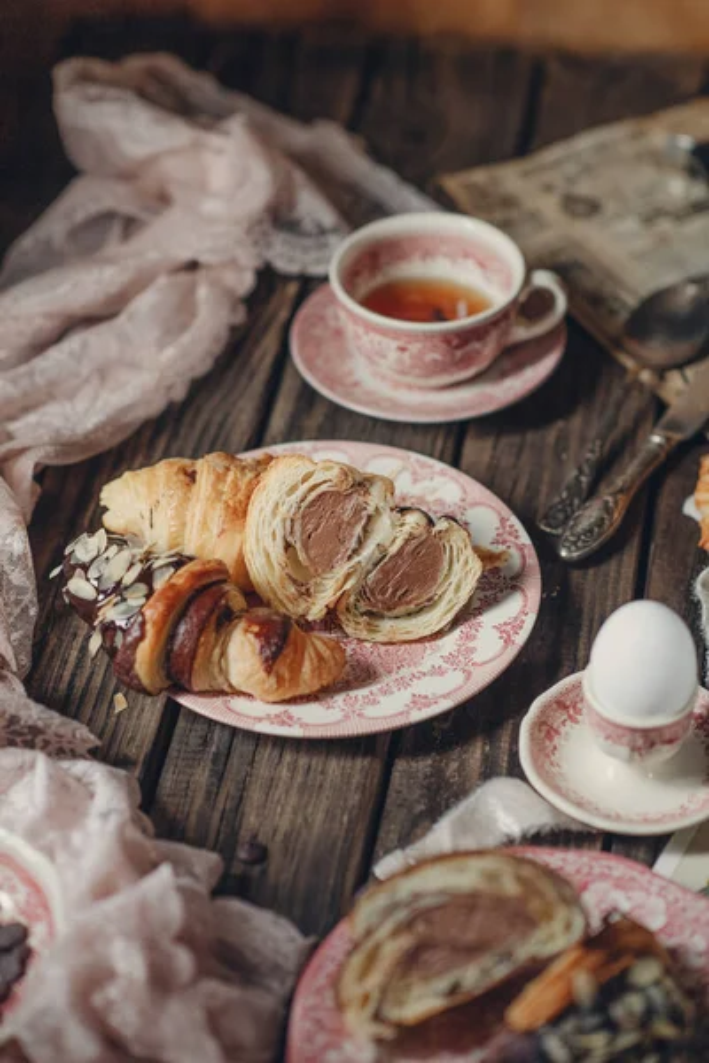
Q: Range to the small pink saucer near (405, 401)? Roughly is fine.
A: Roughly 1056 millimetres from the viewpoint.
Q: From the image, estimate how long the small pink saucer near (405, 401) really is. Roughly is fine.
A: around 130 millimetres
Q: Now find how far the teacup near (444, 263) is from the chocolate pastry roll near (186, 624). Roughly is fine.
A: About 320 millimetres apart.
